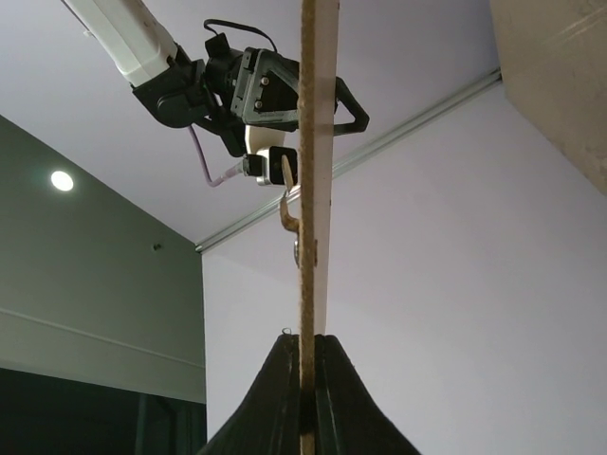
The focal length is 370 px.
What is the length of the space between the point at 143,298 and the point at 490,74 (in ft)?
6.74

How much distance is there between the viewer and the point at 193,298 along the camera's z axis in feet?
8.15

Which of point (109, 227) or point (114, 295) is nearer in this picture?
point (114, 295)

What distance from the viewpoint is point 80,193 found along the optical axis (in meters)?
2.14

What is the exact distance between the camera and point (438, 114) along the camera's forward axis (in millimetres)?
928

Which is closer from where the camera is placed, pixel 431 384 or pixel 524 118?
pixel 431 384

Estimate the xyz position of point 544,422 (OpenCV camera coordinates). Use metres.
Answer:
(0.361, 0.291, 0.551)

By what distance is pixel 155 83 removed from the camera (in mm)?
400

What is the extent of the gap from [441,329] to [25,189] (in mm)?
2113

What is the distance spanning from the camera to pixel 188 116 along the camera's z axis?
42.5 cm

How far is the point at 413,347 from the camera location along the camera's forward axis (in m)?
0.70

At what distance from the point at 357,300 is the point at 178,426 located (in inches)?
72.66

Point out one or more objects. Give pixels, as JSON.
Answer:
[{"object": "board", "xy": [309, 190]}]

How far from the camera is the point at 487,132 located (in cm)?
86.2

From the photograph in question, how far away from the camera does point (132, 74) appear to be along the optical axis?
15.46 inches

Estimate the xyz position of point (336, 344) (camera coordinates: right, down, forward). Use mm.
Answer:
(7, 27, 87)

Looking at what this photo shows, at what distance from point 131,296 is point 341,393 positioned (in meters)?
2.31

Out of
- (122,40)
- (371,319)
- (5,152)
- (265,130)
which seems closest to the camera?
(122,40)
